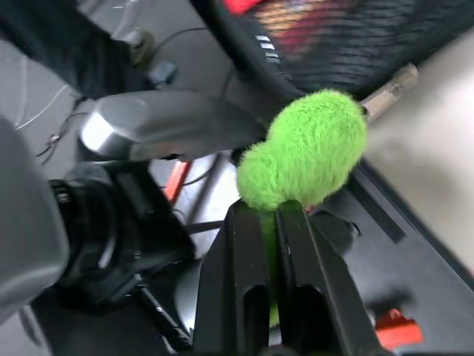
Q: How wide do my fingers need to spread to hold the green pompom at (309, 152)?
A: 3.2cm.
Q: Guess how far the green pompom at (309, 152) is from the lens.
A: 9.3cm.
